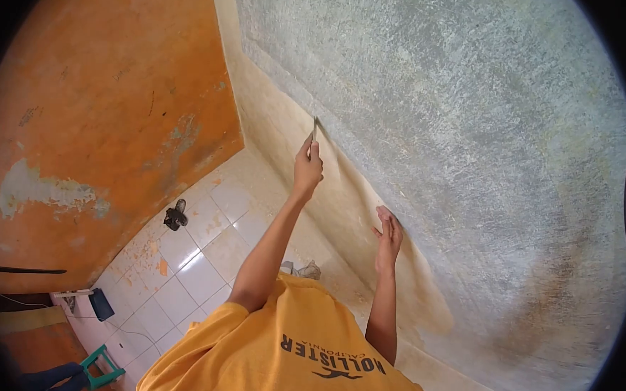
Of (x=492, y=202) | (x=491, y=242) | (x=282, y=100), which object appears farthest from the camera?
(x=282, y=100)

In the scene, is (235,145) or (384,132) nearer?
(384,132)

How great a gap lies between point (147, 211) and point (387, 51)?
1735 millimetres

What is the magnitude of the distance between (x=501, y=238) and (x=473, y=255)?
0.095 meters

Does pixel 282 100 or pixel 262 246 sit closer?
pixel 262 246

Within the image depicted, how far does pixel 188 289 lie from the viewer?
1.334 metres

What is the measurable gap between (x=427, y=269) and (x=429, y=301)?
22.9cm

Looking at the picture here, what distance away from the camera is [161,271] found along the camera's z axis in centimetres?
133.7

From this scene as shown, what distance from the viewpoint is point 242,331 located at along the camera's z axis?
0.855 feet

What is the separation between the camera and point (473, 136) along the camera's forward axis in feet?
0.743

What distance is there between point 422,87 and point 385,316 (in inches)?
17.96

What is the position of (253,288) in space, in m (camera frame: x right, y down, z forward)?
(-0.113, 0.178, 0.382)

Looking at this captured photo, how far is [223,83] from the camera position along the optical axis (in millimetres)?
905

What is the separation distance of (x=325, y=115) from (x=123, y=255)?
6.393 feet

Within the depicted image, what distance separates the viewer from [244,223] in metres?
1.519

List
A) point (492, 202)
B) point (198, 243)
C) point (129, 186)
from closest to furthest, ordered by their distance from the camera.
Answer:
point (492, 202), point (129, 186), point (198, 243)

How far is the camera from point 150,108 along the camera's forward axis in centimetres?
69.1

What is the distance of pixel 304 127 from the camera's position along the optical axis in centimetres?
64.7

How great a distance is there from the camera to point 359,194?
64.8 centimetres

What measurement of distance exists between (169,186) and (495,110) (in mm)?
1662

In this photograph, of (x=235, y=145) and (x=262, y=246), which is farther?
(x=235, y=145)

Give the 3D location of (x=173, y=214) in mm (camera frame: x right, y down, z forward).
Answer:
(-1064, 137, 1430)

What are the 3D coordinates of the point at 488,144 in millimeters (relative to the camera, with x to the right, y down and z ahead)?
(228, -69, 211)
